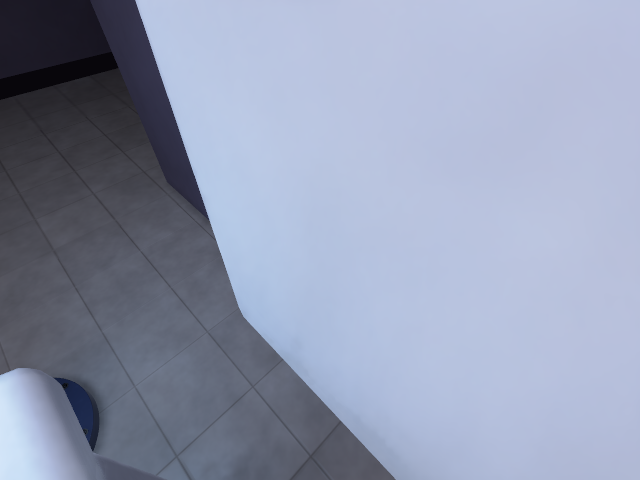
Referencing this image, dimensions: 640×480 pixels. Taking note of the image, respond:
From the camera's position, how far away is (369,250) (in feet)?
0.573

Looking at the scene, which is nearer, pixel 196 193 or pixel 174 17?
pixel 174 17

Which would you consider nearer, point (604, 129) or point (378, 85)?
point (604, 129)

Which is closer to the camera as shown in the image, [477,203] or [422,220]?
[477,203]

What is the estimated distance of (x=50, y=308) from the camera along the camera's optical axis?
1.523 m

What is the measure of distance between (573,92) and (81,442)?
54.3cm

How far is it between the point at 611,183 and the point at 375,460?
4.333ft

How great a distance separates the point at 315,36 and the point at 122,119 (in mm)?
3178

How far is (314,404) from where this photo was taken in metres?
1.258

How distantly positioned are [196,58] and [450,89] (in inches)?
6.46

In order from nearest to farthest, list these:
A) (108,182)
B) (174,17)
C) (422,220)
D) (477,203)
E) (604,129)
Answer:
(604,129) < (477,203) < (422,220) < (174,17) < (108,182)

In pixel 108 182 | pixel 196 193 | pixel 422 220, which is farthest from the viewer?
pixel 108 182

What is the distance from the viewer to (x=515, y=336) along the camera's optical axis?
0.133 m

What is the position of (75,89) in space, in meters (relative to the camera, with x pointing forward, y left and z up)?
(3.060, 2.288, 1.408)

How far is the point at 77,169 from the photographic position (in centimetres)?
223.7

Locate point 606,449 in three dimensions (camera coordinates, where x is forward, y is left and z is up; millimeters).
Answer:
(130, -114, -83)

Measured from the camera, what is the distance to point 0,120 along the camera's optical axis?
8.747 feet

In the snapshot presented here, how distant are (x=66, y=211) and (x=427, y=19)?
7.966 ft

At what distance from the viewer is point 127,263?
170.3 cm

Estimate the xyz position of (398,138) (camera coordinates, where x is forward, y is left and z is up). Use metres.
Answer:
(0.123, -0.029, 0.038)

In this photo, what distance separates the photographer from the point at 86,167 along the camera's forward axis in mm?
2254

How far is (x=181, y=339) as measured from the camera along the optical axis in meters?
1.429

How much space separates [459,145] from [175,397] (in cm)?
146.1
